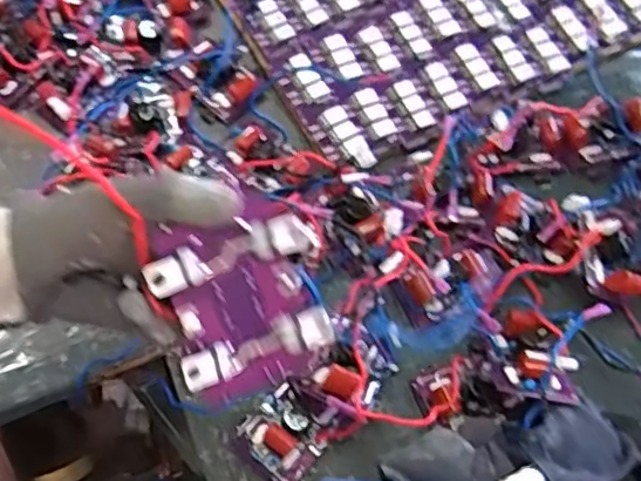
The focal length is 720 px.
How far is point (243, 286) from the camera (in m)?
0.360
